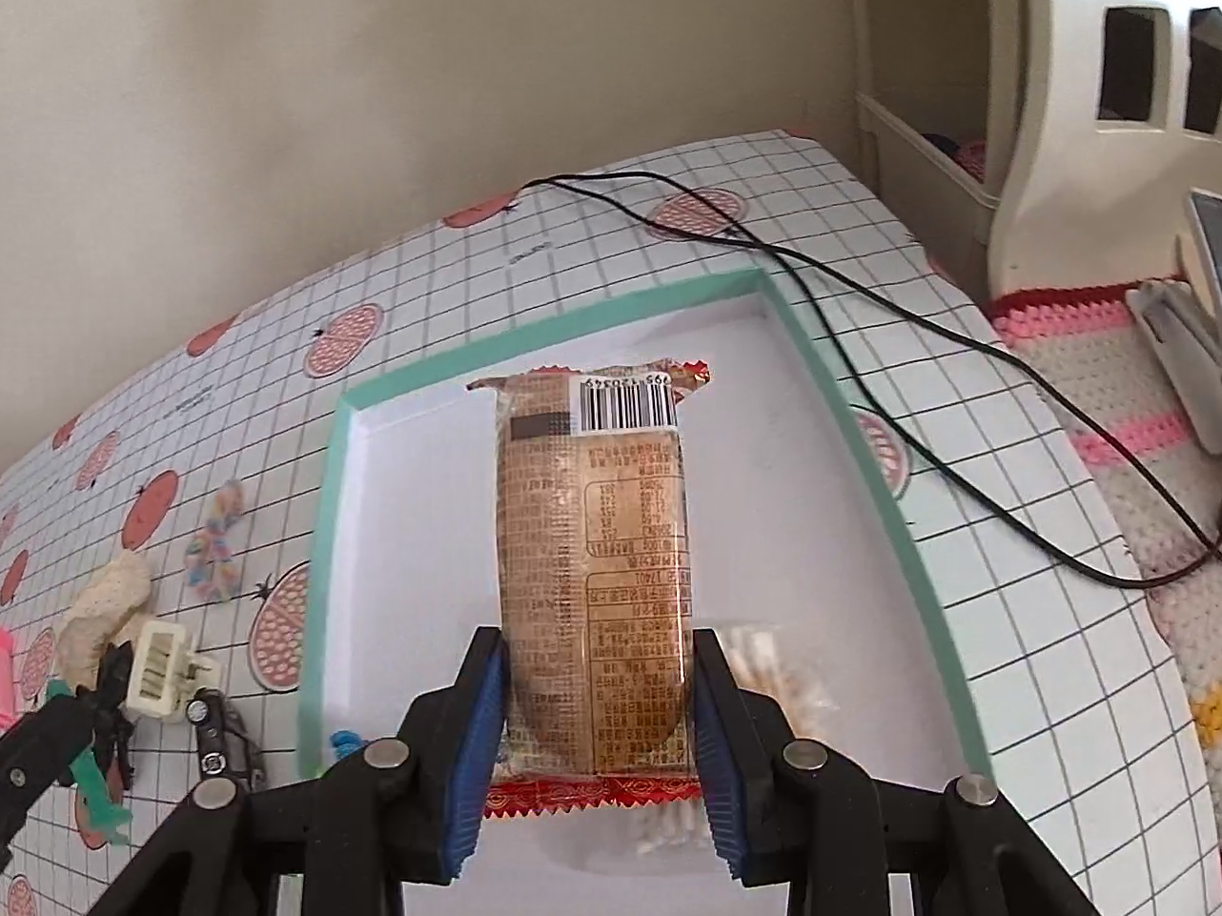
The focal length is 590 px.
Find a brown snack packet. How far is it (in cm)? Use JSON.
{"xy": [590, 460], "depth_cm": 11.4}
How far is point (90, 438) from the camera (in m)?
0.462
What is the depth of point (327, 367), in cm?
36.8
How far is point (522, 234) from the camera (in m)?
0.390
